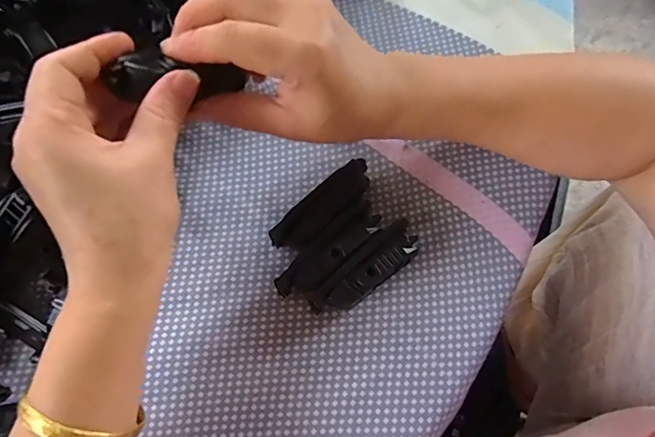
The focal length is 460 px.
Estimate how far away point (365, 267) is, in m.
0.273
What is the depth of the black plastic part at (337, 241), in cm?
28.8
